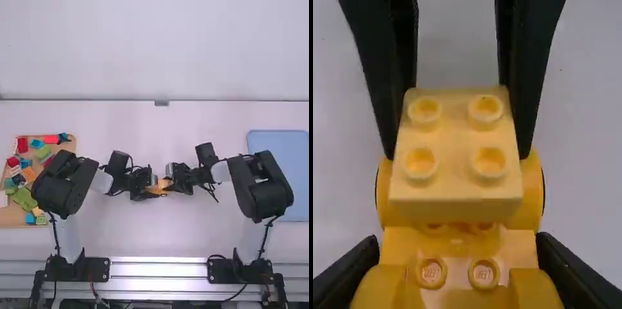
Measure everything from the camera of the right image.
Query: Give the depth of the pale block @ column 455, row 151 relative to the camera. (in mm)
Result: 67 mm
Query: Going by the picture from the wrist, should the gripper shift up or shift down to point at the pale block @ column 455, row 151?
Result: Up
